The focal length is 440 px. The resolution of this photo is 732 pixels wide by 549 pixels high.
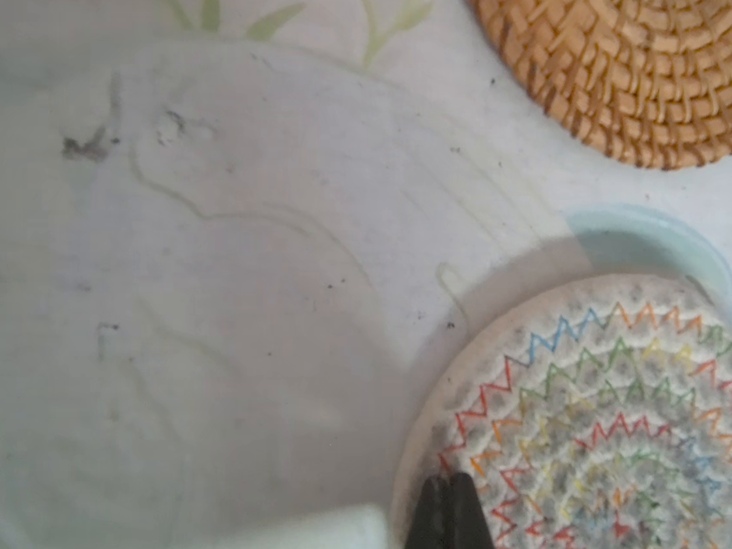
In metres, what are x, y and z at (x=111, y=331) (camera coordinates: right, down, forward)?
(-0.047, 0.010, 0.096)

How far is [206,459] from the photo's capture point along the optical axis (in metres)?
0.10

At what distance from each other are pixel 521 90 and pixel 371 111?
35 millimetres

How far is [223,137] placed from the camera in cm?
9.3

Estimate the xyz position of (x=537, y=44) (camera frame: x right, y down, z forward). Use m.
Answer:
(0.037, -0.047, 0.088)

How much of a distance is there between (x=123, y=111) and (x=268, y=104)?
2.6 cm

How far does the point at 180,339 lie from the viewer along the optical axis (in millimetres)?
97

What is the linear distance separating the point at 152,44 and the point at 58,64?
0.052 ft

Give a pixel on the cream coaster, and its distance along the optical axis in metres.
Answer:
[619, 471], 0.096 metres

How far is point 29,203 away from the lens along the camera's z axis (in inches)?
3.63

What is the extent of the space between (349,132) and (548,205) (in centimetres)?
4.8

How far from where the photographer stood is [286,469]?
0.10 metres

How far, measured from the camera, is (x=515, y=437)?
0.311 feet

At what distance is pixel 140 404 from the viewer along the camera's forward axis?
3.84 inches

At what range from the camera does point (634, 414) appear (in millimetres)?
94
